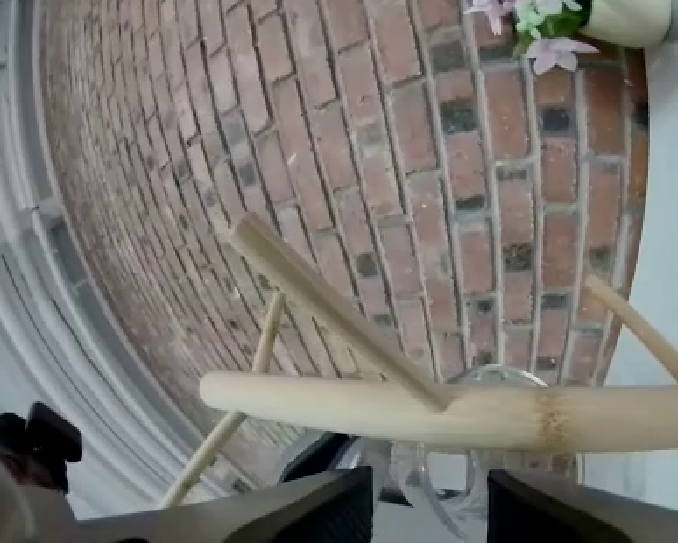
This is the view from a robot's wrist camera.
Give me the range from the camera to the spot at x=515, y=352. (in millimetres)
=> Roughly 356 mm.
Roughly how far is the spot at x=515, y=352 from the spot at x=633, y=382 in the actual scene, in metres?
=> Roughly 0.194 m.
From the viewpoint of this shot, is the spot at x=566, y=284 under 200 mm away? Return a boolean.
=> False
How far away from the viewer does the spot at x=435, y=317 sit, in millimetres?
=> Roughly 412 mm.
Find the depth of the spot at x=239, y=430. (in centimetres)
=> Roughly 104.3 cm.
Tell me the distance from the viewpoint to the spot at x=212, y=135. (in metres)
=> Roughly 0.498 m.
